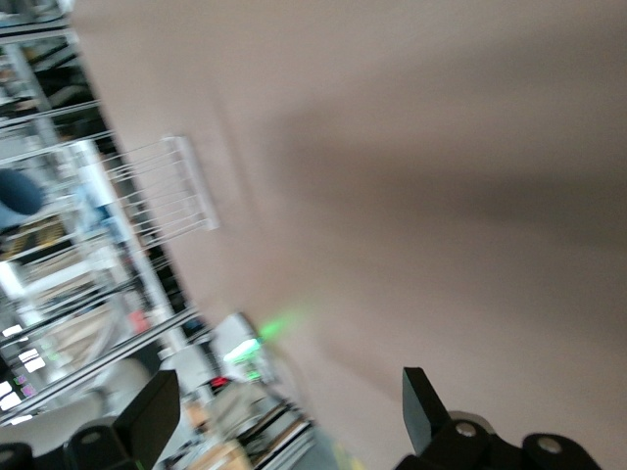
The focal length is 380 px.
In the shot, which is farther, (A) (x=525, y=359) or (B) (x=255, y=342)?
(B) (x=255, y=342)

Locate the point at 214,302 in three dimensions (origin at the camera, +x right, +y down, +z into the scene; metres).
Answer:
(-0.366, 0.235, 1.359)

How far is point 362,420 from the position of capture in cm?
73.7

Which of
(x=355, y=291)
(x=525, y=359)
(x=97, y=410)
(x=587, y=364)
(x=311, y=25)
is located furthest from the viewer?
(x=97, y=410)

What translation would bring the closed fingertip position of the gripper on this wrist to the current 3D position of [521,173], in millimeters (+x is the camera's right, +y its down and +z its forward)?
(167, -108, 123)

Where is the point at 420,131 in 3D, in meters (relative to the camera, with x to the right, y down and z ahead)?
(0.095, -0.095, 0.343)

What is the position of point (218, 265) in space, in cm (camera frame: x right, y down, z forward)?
(-28.0, 8.5, 109.3)

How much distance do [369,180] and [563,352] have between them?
245mm

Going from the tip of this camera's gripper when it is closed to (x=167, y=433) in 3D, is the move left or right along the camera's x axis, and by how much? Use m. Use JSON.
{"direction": "left", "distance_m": 0.043}

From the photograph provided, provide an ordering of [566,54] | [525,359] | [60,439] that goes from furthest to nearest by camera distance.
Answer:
[60,439], [525,359], [566,54]

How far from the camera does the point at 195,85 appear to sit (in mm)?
683

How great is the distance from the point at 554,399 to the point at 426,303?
0.149 meters

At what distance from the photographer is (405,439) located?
630 mm

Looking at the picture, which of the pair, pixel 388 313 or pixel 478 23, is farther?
pixel 388 313

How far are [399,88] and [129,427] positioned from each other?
1.069 feet

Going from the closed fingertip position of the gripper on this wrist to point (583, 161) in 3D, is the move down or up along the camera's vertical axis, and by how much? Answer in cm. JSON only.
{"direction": "up", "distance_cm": 11.0}

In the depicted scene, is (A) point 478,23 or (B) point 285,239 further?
(B) point 285,239

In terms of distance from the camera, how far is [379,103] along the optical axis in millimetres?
366

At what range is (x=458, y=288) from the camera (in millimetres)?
388

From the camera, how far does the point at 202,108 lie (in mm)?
702

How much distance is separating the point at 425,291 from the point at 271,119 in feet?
1.015

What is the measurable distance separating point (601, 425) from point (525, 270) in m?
0.151

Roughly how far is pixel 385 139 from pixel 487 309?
0.196 meters

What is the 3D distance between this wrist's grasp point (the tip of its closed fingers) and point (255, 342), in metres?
0.942

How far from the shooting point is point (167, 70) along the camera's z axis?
0.760 meters

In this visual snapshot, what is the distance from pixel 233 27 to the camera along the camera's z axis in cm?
50.7

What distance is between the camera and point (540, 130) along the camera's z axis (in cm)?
26.4
